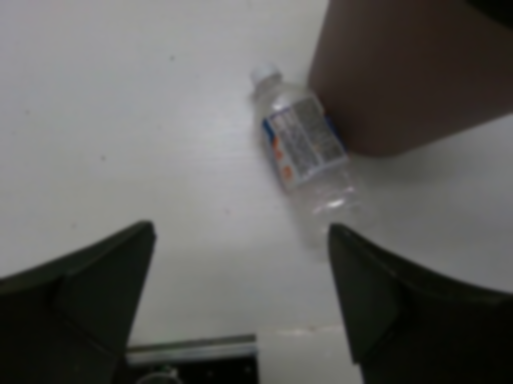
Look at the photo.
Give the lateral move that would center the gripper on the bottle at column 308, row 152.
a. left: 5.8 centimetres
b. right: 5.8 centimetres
b
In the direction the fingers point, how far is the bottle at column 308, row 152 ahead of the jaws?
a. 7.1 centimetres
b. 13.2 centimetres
b
